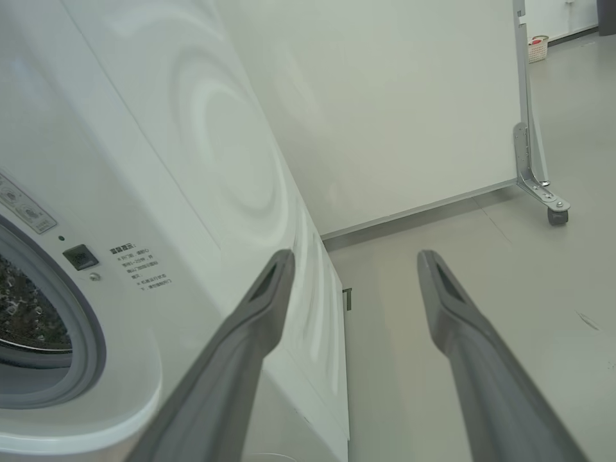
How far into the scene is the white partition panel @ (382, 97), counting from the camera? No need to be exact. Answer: 78 cm
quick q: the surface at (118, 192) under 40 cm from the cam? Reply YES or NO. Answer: YES
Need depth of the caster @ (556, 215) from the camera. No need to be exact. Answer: 72 cm
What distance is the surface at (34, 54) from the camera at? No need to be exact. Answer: 22 cm
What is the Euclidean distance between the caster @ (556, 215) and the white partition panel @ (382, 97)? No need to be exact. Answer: 53 cm
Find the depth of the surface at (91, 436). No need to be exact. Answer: 43 cm
